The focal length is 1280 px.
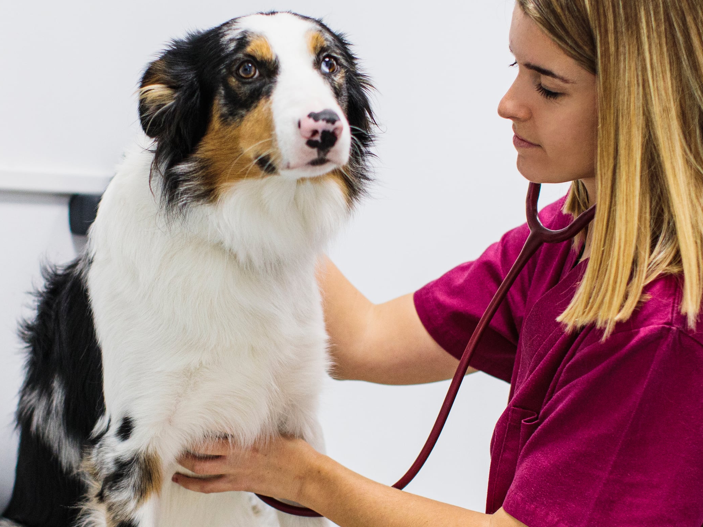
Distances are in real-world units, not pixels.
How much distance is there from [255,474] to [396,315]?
16.5 inches

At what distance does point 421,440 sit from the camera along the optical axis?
2467 millimetres

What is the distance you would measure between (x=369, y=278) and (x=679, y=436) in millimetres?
1159

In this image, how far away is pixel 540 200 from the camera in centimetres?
258

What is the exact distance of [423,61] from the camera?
2500mm

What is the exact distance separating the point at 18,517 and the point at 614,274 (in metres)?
0.90

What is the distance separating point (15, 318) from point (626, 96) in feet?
3.09

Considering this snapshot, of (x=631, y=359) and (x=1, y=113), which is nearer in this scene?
(x=631, y=359)

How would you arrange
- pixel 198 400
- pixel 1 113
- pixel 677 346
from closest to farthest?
pixel 677 346 → pixel 198 400 → pixel 1 113

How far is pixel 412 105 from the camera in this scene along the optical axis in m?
2.47

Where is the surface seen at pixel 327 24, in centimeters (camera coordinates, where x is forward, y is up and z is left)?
(208, 39, 4)

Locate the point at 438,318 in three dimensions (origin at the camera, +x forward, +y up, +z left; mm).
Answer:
(1722, -74, -117)

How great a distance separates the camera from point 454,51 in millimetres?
2563

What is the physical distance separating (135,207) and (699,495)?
0.72 metres

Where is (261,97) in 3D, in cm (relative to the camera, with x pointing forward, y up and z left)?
(144, 19, 10)

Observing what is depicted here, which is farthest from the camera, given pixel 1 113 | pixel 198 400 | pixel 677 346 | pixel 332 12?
pixel 332 12

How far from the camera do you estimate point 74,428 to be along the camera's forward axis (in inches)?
61.8

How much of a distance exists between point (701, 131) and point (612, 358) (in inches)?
10.4

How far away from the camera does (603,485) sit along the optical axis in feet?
4.04

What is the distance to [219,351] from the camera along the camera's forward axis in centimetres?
147

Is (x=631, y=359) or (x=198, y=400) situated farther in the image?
(x=198, y=400)

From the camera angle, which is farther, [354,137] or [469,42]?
[469,42]

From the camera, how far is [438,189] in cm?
252
